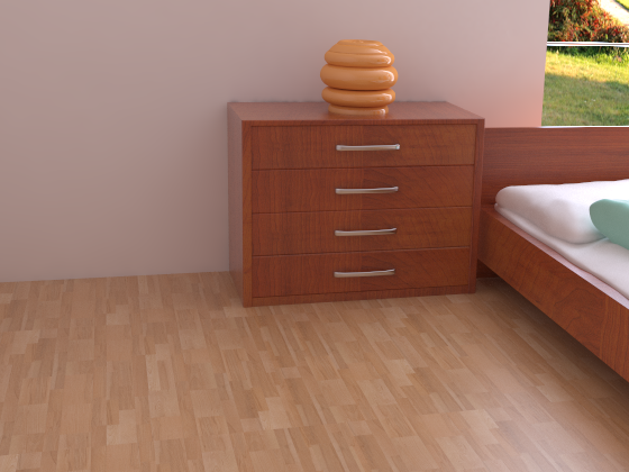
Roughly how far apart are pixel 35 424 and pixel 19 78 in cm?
136

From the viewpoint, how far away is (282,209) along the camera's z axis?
3.26 m

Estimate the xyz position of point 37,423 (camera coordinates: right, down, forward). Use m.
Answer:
(-0.67, 0.46, 2.51)

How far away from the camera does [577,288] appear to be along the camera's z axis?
276cm

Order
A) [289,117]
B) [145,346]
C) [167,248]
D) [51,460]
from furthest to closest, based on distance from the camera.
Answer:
[167,248], [289,117], [145,346], [51,460]

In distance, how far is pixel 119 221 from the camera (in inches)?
141

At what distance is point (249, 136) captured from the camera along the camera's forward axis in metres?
3.17

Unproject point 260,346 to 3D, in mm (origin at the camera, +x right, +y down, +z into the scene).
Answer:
(-159, 328, 2988)

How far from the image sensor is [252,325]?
3.16 m

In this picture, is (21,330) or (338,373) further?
(21,330)

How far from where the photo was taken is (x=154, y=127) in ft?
11.6

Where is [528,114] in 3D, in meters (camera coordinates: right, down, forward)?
(0.82, -0.47, 3.77)

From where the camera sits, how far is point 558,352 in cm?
294

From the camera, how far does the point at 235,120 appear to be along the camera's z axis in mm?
3327

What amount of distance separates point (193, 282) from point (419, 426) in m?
1.33

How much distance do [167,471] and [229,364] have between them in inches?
24.3

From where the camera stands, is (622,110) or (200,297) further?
(622,110)

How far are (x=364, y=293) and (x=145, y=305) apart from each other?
0.72 m

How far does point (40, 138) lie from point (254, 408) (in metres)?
1.40

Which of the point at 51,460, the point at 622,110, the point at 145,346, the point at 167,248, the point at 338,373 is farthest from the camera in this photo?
the point at 622,110

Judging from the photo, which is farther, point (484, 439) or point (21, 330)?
point (21, 330)

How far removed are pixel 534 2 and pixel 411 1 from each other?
48 cm

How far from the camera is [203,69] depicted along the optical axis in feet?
11.5
